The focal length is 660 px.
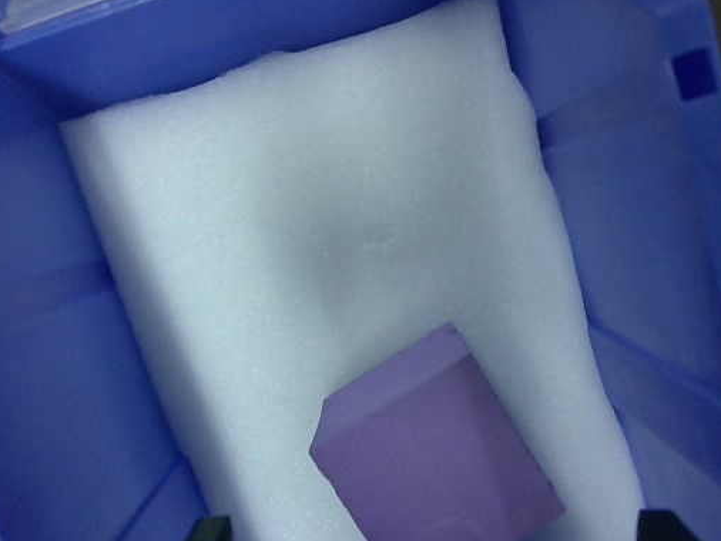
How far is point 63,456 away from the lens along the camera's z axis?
19.6cm

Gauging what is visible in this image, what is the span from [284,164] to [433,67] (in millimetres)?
67

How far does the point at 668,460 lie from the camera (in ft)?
0.703

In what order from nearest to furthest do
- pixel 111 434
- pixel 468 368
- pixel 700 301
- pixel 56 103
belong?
pixel 700 301 < pixel 468 368 < pixel 111 434 < pixel 56 103

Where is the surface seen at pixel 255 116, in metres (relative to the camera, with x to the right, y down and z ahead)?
(-0.039, -0.058, 0.252)

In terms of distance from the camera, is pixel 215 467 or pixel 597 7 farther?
pixel 215 467

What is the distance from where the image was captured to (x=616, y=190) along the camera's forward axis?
190mm

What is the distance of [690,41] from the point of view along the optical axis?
0.141m

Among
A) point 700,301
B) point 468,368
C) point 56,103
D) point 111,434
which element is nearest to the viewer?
point 700,301

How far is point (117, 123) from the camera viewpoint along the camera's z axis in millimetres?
253

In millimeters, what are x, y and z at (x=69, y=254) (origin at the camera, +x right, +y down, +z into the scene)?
(-102, -6, 235)

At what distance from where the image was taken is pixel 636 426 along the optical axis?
0.785 ft

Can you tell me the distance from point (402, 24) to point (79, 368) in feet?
0.546

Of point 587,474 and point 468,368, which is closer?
point 468,368

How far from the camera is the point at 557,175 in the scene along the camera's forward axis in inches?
9.41

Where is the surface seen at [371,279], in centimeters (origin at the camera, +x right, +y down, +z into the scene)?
(0.4, 0.4, 25.6)

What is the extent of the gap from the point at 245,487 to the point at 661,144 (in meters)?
0.198

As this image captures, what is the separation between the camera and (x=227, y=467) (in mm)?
263

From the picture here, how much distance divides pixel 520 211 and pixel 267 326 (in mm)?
108

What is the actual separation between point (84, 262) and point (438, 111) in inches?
5.58

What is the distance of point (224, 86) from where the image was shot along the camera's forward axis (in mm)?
251

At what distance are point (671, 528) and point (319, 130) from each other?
0.180m

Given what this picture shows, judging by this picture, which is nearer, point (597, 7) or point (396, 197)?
point (597, 7)
